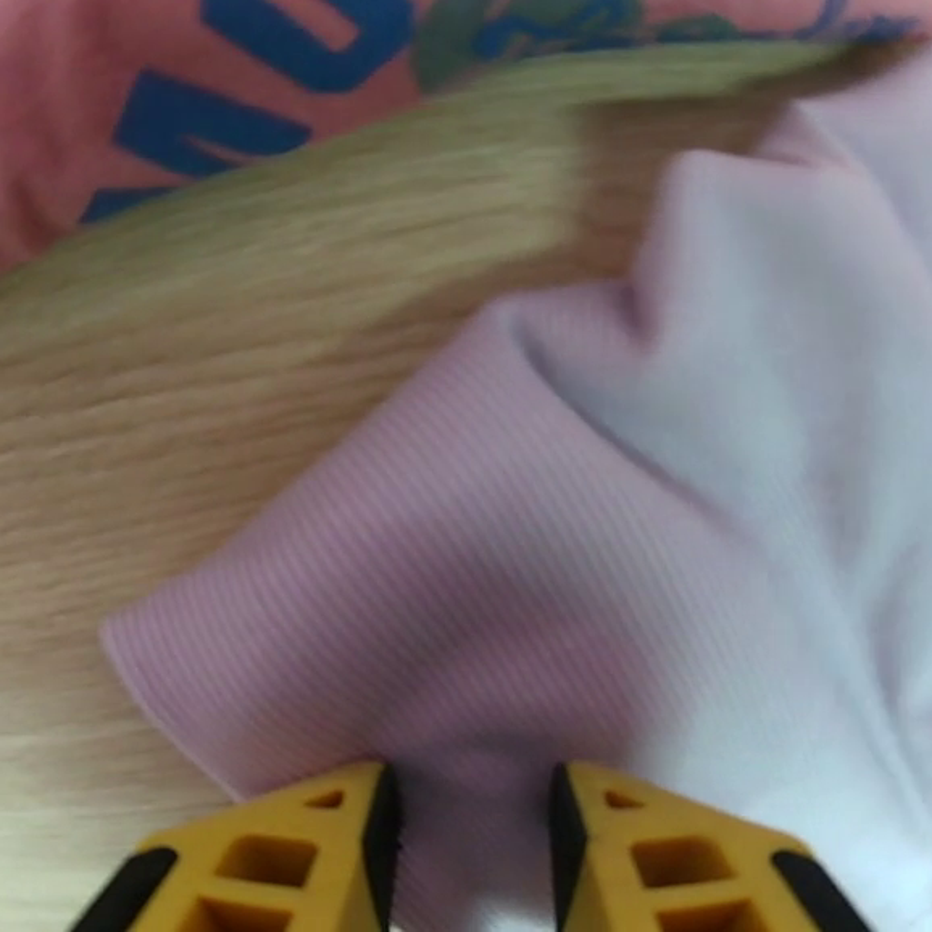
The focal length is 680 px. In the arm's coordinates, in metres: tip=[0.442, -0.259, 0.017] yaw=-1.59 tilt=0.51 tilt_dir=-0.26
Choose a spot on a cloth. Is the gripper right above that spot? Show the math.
Cloth: pixel (732, 524)
Spot straight below the gripper: (482, 787)
Gap right in the image ≈ 0.035 m
Gap up in the image ≈ 0.039 m
Image right, in the arm's axes = (cos(yaw), sin(yaw)) = (cos(-1.59), sin(-1.59)) = (-0.019, -1.000)
Image up, in the arm's axes = (-sin(yaw), cos(yaw)) = (1.000, -0.019)
Move = gap right × image right + gap up × image up = 0.035 × (-0.019, -1.000) + 0.039 × (1.000, -0.019) = (0.038, -0.036) m
Target = tip + move = (0.442, -0.259) + (0.038, -0.036) = (0.480, -0.295) m
Length of the move = √(0.038² + (-0.036)²) = 0.052 m
Lined up (within 0.02 m)? 0.052 ≥ 0.02, so no
